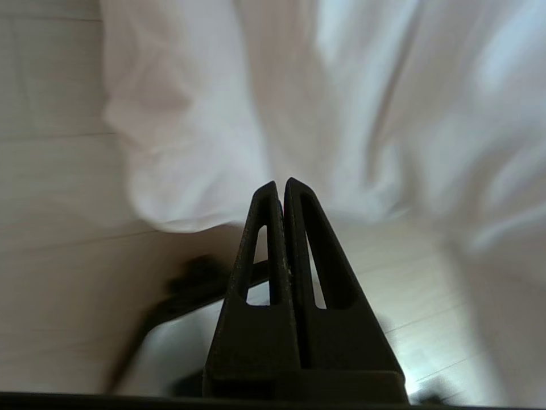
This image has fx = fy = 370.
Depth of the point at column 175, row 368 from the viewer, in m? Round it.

Roughly 0.53 m from the viewpoint.

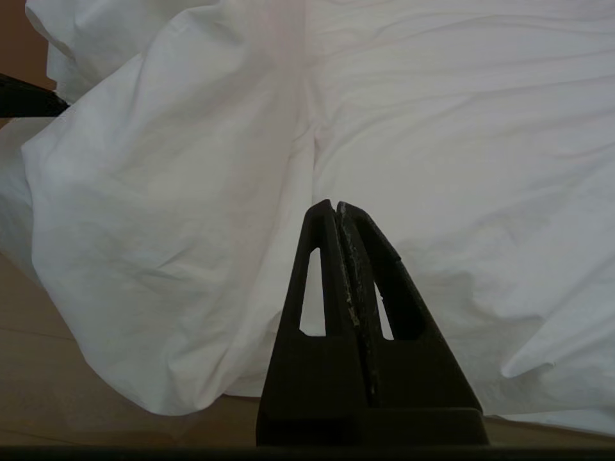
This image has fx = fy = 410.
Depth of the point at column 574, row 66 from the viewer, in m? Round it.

Roughly 0.42 m from the viewpoint.

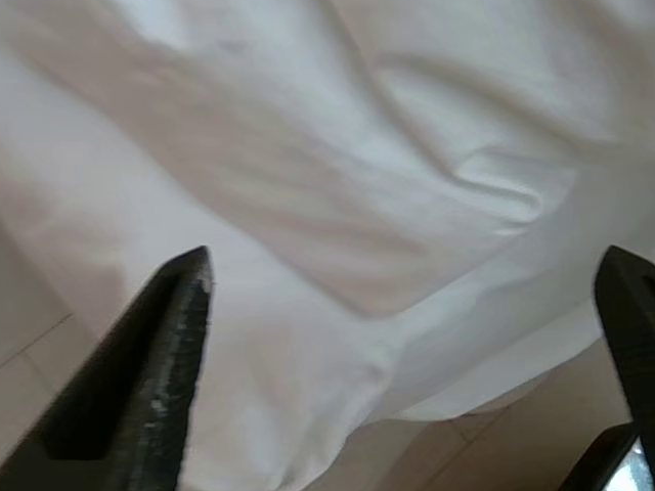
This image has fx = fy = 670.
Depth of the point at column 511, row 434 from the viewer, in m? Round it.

Roughly 0.72 m from the viewpoint.

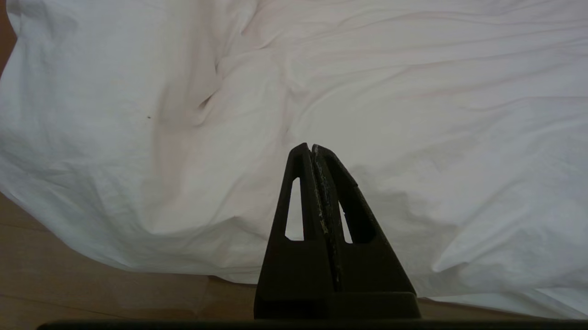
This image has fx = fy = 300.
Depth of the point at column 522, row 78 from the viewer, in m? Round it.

Roughly 0.37 m from the viewpoint.

